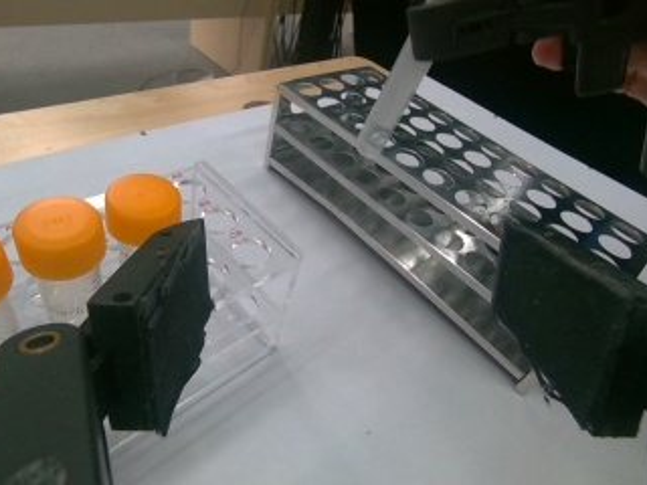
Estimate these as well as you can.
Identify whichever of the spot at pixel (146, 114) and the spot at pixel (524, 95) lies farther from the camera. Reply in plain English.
The spot at pixel (524, 95) is more distant.
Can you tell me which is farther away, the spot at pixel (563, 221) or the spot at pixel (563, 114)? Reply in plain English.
Looks like the spot at pixel (563, 114).
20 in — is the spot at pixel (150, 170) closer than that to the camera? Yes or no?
yes
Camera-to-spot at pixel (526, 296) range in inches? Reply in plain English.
It's about 3.6 in away.
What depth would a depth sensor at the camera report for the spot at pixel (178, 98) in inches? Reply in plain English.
About 17.7 in from the camera.
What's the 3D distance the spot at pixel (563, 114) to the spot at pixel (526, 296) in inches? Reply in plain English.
About 44.0 in, straight-line.
